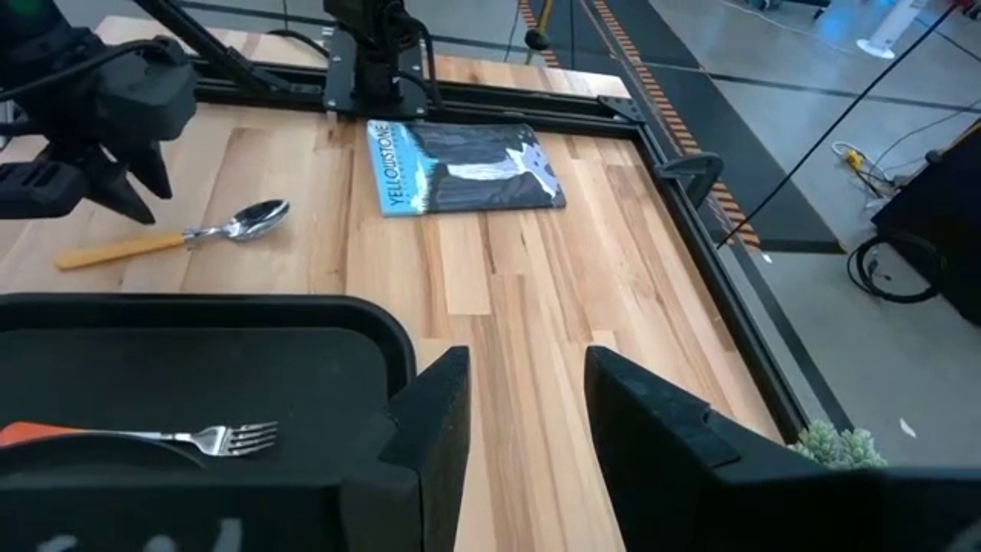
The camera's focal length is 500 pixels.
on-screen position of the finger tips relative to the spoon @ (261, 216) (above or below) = below
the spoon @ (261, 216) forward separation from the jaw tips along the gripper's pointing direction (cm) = 36.9
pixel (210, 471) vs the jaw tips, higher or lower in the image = lower
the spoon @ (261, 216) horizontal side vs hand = left
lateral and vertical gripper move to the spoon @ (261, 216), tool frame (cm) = left 22.9, then down 5.4
